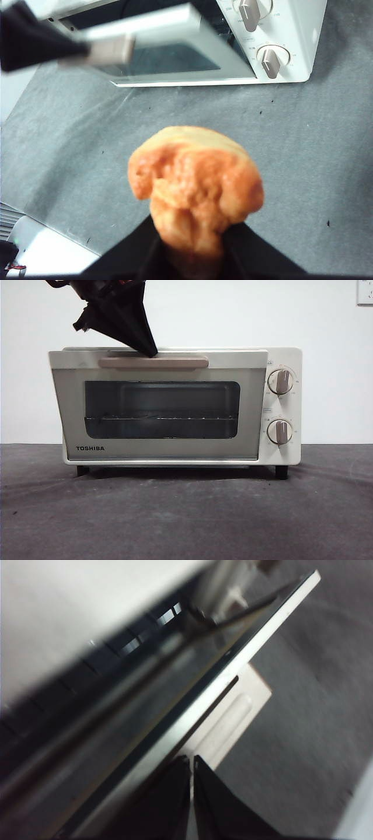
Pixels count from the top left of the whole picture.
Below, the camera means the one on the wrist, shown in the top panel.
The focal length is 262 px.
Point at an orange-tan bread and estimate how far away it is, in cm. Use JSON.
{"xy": [195, 187], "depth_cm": 7.7}
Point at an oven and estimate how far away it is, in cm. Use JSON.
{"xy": [291, 35], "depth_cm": 26.6}
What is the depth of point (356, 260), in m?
0.248
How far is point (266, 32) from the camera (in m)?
0.270
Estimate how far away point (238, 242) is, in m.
0.080
